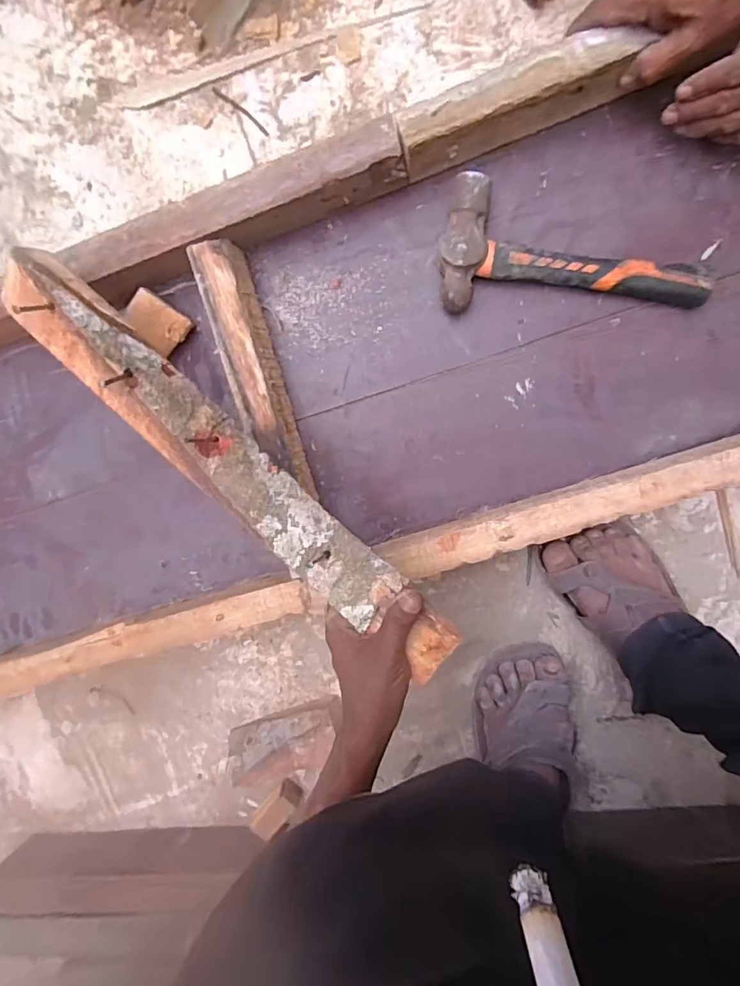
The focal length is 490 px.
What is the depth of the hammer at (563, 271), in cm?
46.8
